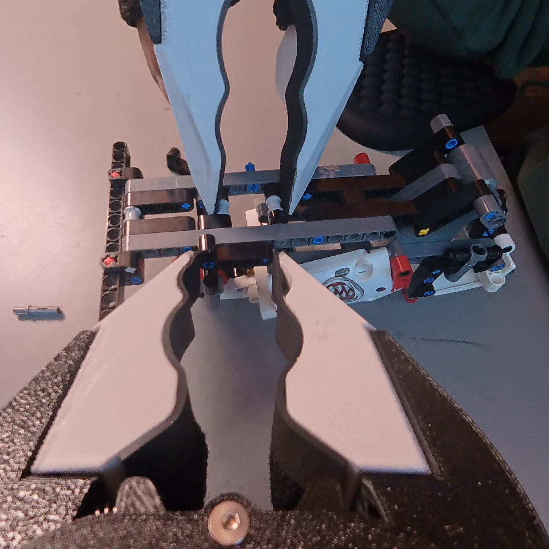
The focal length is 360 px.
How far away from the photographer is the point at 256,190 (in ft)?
0.566

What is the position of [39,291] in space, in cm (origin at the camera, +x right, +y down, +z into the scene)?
(-13.7, 1.0, 19.4)

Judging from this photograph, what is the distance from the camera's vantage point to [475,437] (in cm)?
7.1

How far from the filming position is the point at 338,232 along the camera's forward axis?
0.158m

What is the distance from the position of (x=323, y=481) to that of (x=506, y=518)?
0.094 feet

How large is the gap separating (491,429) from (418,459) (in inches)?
6.54

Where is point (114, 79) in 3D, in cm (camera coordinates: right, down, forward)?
(-13.6, -16.3, 30.0)

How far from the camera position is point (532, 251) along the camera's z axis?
27.1cm

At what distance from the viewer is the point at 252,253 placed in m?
0.150

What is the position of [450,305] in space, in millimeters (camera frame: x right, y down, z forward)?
(108, 21, 236)

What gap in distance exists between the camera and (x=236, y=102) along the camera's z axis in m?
0.308

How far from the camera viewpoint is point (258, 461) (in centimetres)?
16.9

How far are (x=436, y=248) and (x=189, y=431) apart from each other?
0.485ft

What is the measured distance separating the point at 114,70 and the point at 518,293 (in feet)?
1.161

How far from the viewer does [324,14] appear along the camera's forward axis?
0.434 feet

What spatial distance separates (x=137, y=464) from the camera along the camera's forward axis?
0.061 meters
